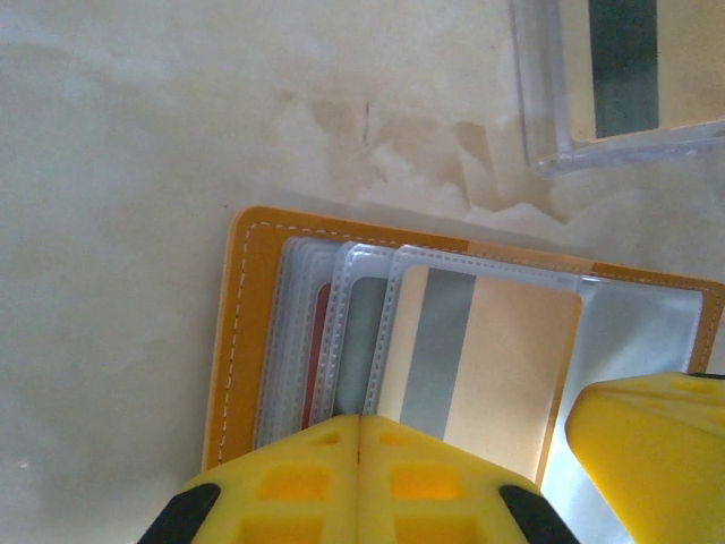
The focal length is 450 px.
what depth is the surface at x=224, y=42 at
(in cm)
8.4 centimetres

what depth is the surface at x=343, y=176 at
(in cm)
9.8 centimetres

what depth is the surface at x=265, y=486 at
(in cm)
6.8 centimetres

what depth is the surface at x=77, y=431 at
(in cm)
8.4 centimetres

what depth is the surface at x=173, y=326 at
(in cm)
8.8 centimetres

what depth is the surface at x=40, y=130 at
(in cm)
7.4 centimetres

